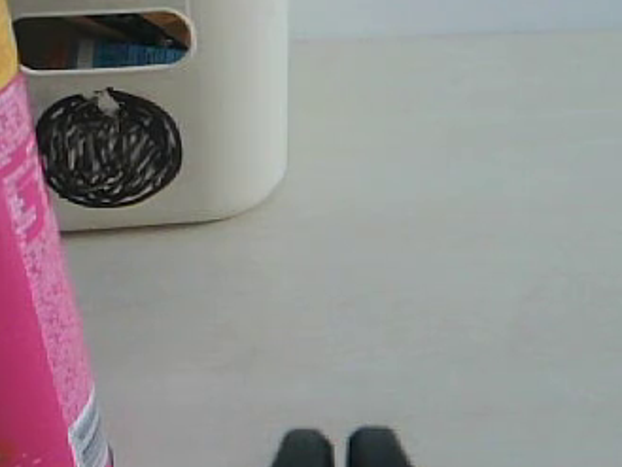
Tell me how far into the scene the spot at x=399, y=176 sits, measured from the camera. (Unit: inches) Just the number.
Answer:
19.5
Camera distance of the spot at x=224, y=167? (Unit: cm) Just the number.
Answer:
43.8
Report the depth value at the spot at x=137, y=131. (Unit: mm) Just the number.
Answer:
409
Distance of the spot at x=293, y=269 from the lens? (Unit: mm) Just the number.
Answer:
427
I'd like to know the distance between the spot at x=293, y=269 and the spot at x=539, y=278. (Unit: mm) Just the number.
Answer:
111
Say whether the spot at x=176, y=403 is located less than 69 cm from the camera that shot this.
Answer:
Yes.
